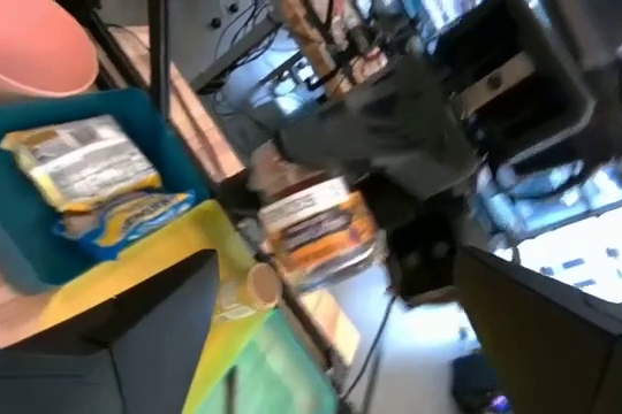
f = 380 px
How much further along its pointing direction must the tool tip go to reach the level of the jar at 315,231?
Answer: About 1.1 in along the axis.
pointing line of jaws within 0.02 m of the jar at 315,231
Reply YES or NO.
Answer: YES
